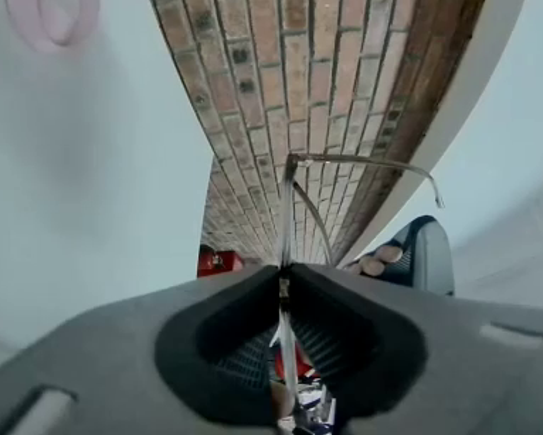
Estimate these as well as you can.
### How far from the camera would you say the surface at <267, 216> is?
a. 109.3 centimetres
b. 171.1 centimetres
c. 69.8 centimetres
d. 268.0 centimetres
a

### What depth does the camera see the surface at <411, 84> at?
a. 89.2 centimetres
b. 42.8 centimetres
b

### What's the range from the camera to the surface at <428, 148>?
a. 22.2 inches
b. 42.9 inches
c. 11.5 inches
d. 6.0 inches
a

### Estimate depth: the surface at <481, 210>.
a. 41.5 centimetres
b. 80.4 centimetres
b

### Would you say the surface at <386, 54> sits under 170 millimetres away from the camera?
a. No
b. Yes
a

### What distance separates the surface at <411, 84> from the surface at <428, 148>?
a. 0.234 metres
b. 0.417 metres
a

